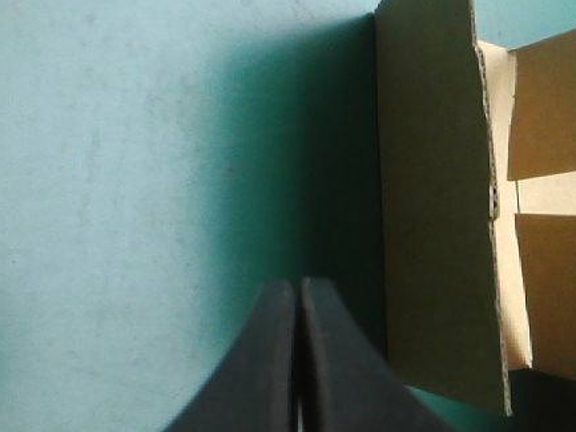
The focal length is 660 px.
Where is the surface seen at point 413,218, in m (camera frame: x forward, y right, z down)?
(0.291, 0.055, 0.001)

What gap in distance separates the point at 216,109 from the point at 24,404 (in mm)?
132

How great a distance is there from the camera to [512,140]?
37.5 centimetres

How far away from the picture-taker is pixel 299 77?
307mm

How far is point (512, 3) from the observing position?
1.375 feet

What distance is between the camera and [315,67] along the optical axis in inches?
12.36

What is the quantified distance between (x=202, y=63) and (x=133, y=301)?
0.339 feet

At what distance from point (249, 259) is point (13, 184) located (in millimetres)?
98

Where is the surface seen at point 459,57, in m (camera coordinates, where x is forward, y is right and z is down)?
(0.251, 0.067, -0.062)

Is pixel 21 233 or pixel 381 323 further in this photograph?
pixel 381 323

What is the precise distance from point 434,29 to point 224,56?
3.59 inches

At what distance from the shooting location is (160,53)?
266 mm

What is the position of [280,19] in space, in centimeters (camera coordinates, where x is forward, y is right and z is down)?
(30.5, -0.4, -9.3)

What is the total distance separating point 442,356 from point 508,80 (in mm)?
190

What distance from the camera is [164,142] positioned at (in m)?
0.262

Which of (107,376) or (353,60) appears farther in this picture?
(353,60)

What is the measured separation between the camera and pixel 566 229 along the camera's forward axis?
1.103 ft

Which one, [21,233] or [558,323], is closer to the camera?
[21,233]

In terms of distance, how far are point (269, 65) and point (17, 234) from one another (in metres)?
0.133

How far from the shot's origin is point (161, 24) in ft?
0.879

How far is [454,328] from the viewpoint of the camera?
25.3 cm
